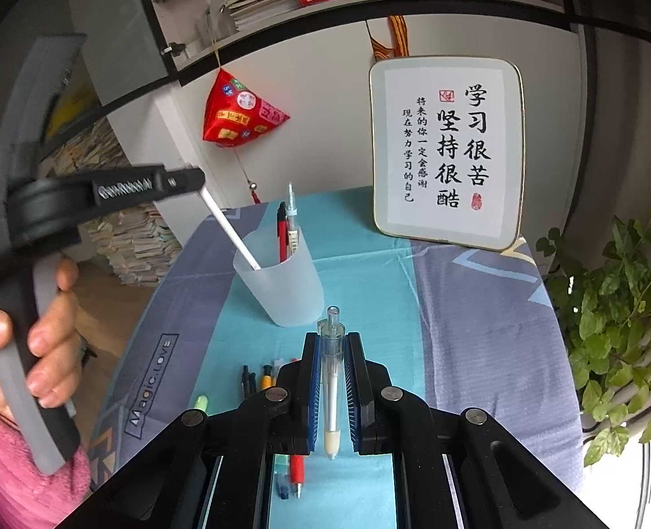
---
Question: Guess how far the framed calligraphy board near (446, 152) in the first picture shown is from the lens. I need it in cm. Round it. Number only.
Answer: 29

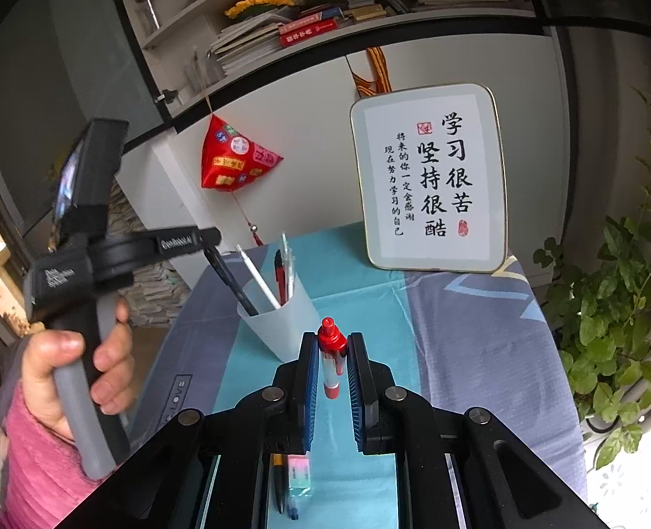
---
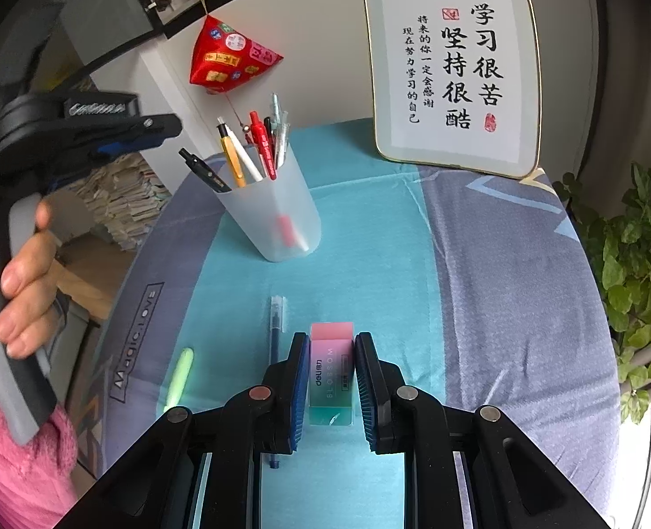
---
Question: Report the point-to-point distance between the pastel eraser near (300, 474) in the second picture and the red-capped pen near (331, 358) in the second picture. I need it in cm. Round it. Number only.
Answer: 18

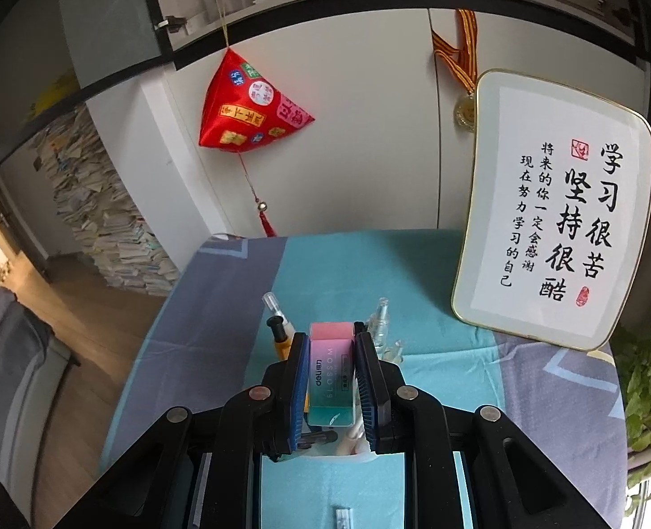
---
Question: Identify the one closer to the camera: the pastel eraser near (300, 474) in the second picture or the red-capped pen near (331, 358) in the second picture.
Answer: red-capped pen

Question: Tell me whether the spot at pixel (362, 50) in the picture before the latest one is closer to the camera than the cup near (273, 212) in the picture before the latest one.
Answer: No.

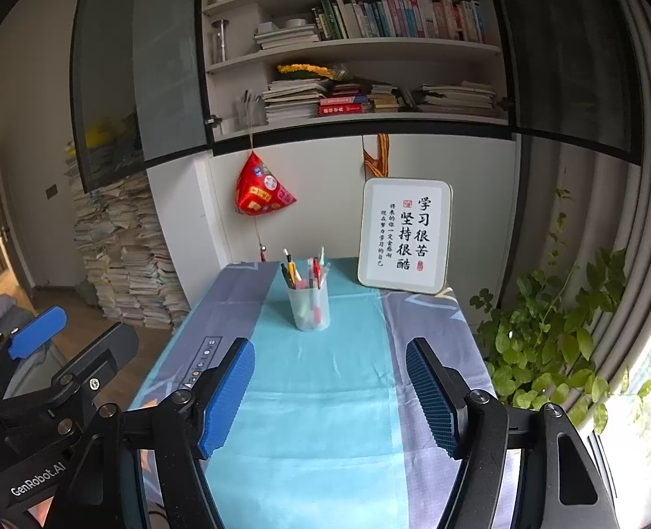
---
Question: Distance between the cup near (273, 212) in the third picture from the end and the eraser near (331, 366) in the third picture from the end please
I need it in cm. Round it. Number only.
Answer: 14

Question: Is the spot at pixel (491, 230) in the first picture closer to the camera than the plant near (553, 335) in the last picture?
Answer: Yes.

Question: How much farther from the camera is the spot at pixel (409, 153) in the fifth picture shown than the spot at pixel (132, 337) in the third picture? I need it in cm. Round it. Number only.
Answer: 50

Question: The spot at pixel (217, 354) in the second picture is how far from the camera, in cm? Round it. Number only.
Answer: 37

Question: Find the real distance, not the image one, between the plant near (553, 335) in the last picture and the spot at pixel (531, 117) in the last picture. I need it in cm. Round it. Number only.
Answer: 66

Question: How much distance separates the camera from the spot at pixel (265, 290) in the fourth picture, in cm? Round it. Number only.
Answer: 34

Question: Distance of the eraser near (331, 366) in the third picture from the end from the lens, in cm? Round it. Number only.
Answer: 11

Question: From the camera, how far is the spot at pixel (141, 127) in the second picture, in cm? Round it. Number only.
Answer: 53

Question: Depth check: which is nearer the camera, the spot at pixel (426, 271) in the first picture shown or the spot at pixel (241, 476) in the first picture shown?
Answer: spot at pixel (241, 476) in the first picture shown

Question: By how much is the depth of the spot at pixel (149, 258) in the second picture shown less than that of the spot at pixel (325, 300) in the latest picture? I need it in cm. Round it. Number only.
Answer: 36

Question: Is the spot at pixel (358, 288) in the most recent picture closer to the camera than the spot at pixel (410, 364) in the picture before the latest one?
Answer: No.

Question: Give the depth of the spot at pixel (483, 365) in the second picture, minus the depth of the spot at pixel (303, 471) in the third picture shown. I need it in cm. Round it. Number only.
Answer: 8

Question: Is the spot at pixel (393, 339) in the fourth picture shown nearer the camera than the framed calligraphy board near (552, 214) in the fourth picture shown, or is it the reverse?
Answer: framed calligraphy board near (552, 214) in the fourth picture shown

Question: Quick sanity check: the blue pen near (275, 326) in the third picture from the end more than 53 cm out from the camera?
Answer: No.

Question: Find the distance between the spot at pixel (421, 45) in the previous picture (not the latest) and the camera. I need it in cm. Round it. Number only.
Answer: 32

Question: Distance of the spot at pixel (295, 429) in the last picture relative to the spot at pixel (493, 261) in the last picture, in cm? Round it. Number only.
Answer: 93

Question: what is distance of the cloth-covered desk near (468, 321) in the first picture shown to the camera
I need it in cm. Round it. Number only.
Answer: 25

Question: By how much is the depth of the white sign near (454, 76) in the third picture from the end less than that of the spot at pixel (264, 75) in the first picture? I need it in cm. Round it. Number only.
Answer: 30

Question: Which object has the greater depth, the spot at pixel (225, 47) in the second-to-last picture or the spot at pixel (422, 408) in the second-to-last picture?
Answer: spot at pixel (225, 47) in the second-to-last picture

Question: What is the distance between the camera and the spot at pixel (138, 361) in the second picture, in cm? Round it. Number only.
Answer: 126

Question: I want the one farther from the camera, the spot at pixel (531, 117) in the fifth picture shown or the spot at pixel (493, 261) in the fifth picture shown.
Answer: spot at pixel (493, 261) in the fifth picture shown

